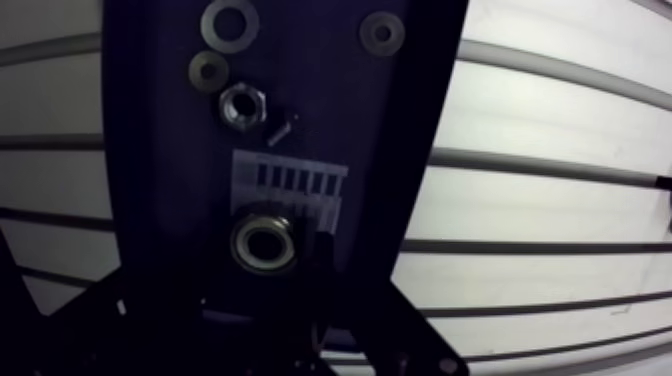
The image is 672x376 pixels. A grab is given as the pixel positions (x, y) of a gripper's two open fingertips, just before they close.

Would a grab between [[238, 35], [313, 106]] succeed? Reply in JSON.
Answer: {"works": false, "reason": "slips"}

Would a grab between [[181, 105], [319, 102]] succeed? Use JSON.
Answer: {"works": true}

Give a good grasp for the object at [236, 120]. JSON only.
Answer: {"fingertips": [[209, 70], [285, 135]]}

